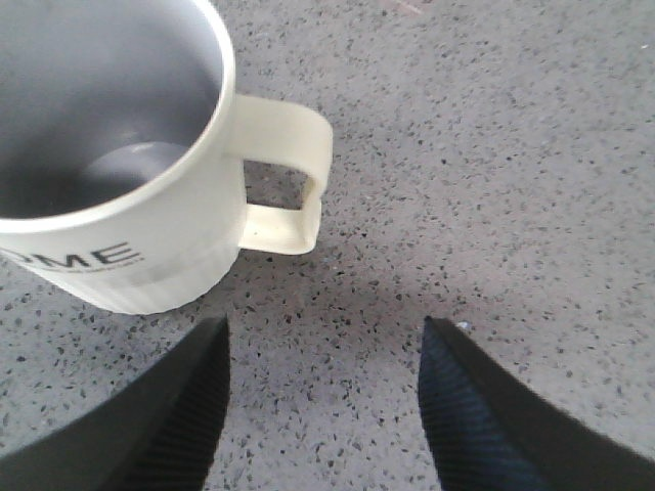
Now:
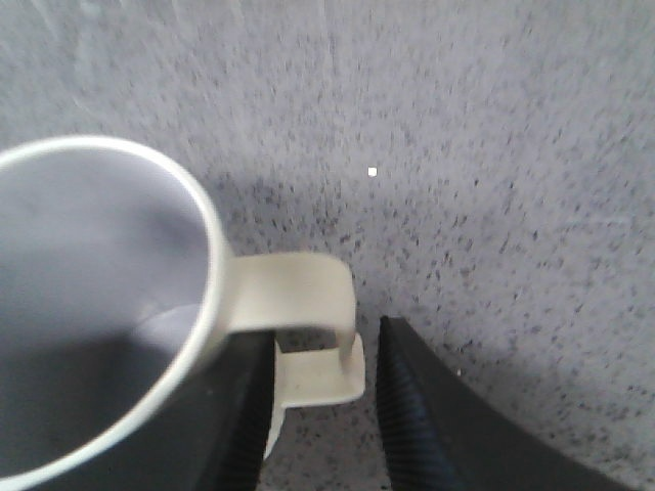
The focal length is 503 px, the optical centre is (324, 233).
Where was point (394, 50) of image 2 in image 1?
out of view
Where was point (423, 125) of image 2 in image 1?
out of view
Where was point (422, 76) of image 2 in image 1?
out of view
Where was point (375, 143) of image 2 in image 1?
out of view
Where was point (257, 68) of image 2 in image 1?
out of view
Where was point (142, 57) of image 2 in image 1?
out of view
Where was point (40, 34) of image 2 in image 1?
out of view
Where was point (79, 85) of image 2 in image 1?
out of view
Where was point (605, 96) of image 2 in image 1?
out of view
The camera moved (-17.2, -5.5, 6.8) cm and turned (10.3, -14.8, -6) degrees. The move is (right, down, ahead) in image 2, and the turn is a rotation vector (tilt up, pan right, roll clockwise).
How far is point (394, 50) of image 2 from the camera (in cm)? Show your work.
Same point in image 1: out of view, so can't triangulate
Depth by eye ≈ 27.7 cm
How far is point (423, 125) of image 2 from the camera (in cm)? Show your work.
Same point in image 1: out of view, so can't triangulate
Depth by eye ≈ 24.7 cm
